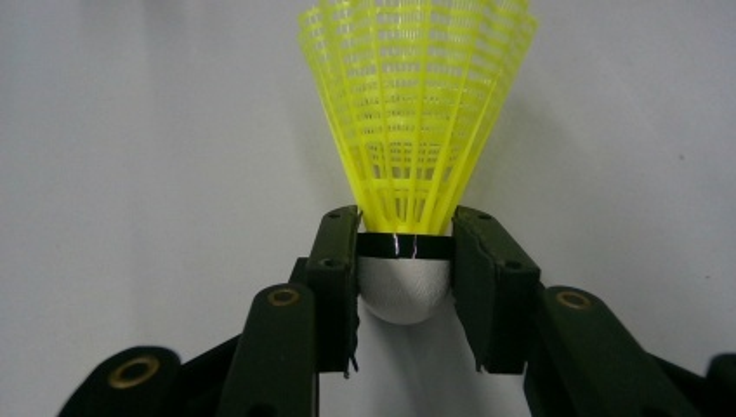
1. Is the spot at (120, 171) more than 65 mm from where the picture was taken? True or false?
True
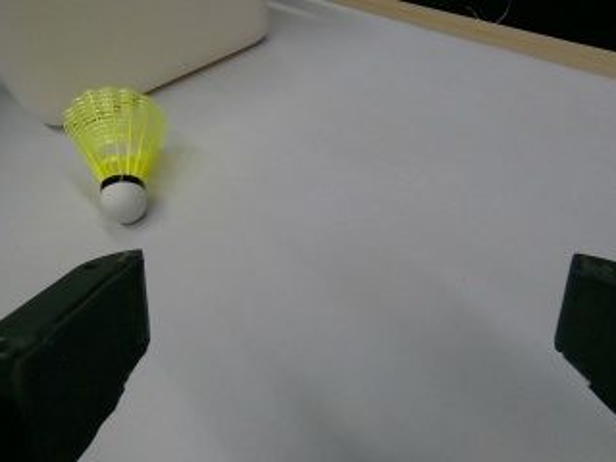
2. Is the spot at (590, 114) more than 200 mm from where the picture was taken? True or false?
True
